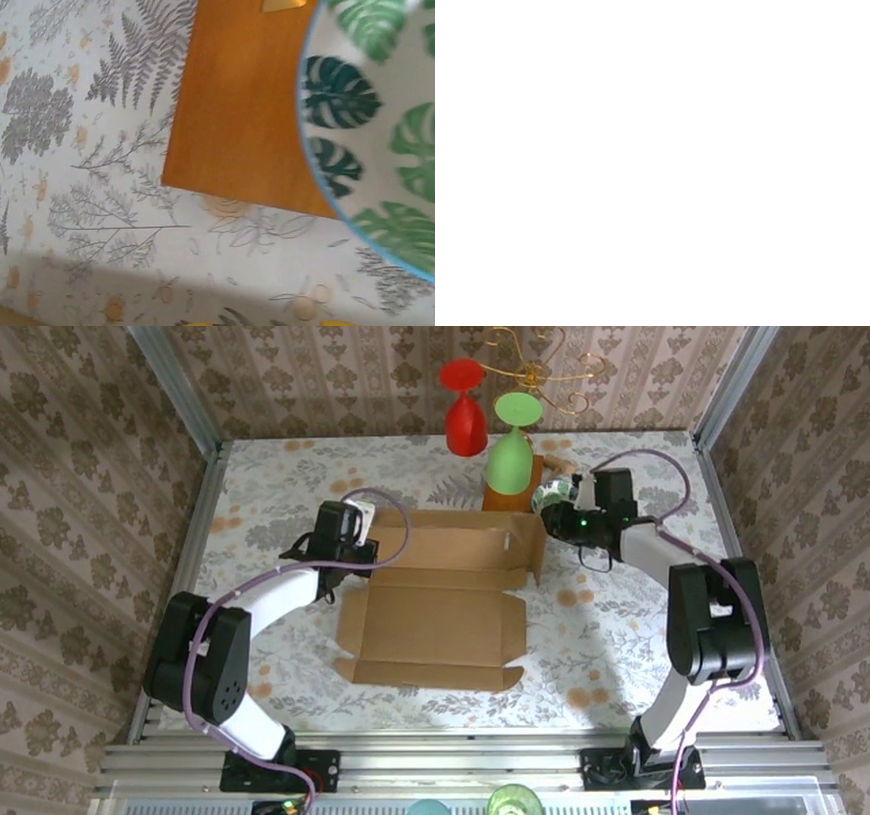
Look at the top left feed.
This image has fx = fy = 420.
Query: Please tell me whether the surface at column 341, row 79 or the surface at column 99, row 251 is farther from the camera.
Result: surface at column 99, row 251
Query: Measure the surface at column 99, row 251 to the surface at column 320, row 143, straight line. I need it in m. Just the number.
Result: 0.204
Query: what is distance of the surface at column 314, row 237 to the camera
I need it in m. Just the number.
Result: 0.184
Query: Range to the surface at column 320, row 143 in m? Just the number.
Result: 0.132
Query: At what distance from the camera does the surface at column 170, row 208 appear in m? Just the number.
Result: 0.249
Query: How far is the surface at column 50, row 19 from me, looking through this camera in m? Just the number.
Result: 0.398
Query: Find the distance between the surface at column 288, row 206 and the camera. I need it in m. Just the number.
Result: 0.175
